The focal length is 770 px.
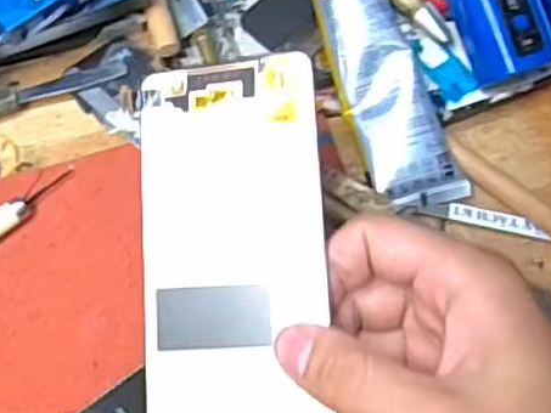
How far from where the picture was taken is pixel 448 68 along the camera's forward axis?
376mm

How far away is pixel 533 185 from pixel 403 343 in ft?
0.391

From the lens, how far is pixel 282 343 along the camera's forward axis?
26.7 centimetres

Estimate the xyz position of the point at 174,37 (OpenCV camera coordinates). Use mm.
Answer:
(-47, -79, 346)

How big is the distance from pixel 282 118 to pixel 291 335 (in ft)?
0.255

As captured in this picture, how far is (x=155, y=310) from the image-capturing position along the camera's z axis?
0.946ft

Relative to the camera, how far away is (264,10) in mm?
380

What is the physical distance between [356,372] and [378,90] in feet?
0.486

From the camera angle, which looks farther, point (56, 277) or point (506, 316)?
point (56, 277)

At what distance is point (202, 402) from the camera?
282mm

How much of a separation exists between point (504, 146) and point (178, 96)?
0.542 feet

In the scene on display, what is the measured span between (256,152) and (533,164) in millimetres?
152

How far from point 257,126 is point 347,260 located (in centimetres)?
5.9

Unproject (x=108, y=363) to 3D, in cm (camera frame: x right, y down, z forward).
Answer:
(-6.9, 6.4, 32.1)

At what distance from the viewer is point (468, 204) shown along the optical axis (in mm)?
356

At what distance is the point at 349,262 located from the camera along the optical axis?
273 millimetres

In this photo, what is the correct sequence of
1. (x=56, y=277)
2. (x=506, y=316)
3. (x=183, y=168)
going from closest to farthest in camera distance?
(x=506, y=316), (x=183, y=168), (x=56, y=277)

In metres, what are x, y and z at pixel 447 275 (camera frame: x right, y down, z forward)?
(0.056, 0.022, 0.256)

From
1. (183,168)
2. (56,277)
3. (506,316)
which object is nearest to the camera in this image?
(506,316)

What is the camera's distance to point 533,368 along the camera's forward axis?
0.235 m

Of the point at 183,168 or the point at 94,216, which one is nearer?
the point at 183,168

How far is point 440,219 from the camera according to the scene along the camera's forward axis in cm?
35.0
